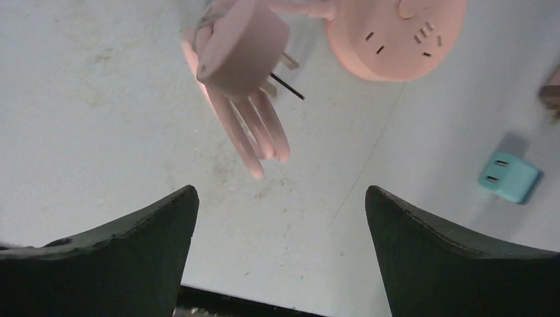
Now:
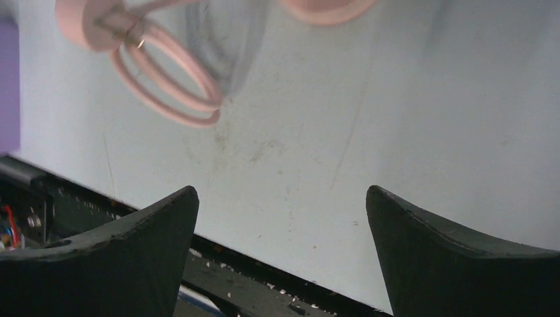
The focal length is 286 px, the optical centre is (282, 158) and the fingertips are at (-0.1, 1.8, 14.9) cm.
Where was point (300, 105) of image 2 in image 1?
[321, 147]
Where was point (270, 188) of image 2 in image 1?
[271, 225]
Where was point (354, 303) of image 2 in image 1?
out of view
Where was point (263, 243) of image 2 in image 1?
[249, 279]
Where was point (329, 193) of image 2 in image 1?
[327, 230]
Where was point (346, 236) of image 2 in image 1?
[332, 265]
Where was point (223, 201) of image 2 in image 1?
[213, 238]
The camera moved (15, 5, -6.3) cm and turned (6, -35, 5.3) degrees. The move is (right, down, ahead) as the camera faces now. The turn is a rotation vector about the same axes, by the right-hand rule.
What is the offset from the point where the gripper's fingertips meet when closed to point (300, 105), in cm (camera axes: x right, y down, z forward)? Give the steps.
Same point in image 1: (321, 147)
Lens distortion: small
Without the rotation = (321, 147) rotated by (-6, 35, -5.3) degrees = (546, 164)
Disparity in x = 546 − 300 = 246 px
Pixels from centre = 546 − 282 = 264 px
Depth = (focal length × move right − pixels from centre × move ahead) / disparity = (286 × 15 − 264 × (-6.3)) / 246 = (4290 − (-1663.2)) / 246 = 5953.2 / 246 = 24.2 cm
Right of the camera = (x − centre x) × depth / focal length = (300 − 282) × 24.2 / 286 = 1.5 cm
Down from the camera = (y − centre y) × depth / focal length = (105 − 158) × 24.2 / 286 = -4.5 cm
From the fingertips = (right, down, depth) − fingertips = (1.5, -4.5, 24.2) − (-0.1, 1.8, 14.9) = (1.6, -6.3, 9.3) cm
Between the fingers? no
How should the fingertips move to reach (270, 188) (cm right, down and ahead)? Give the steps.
Same point in image 1: (271, 225)
Lens distortion: small
Without the rotation = (271, 225) rotated by (-6, 35, -5.3) degrees = (480, 267)
Disparity in x = 480 − 270 = 210 px
Pixels from centre = 480 − 282 = 198 px
Depth = (focal length × move right − pixels from centre × move ahead) / disparity = (286 × 15 − 198 × (-6.3)) / 210 = (4290 − (-1247.4)) / 210 = 5537.4 / 210 = 26.4 cm
Right of the camera = (x − centre x) × depth / focal length = (270 − 282) × 26.4 / 286 = -1.1 cm
Down from the camera = (y − centre y) × depth / focal length = (188 − 158) × 26.4 / 286 = 2.8 cm
From the fingertips = (right, down, depth) − fingertips = (-1.1, 2.8, 26.4) − (-0.1, 1.8, 14.9) = (-1.0, 1.0, 11.5) cm
Between the fingers? no
